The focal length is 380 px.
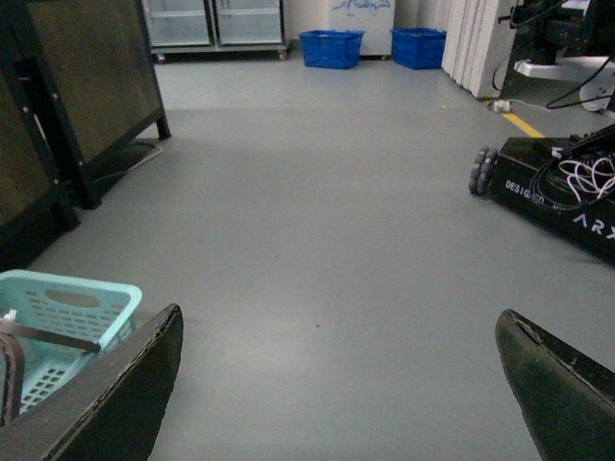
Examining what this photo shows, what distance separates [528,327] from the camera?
3.48 inches

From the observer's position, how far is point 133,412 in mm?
75

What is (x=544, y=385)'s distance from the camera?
82 mm

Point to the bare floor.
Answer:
[317,221]

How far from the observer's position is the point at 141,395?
78mm

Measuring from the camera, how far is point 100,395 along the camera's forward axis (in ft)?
0.219

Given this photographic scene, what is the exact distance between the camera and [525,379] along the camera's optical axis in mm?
87

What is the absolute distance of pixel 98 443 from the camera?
0.216 feet

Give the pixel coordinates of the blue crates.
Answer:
[332,48]

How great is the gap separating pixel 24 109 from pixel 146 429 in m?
1.163

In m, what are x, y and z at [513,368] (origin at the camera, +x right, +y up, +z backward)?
(0.050, -0.032, -0.091)

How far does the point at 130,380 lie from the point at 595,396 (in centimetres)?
8.7

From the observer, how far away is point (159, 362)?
0.084 meters

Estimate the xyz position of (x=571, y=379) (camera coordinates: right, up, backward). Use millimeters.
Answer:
(52, -28, -74)

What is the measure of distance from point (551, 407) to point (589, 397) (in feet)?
0.038
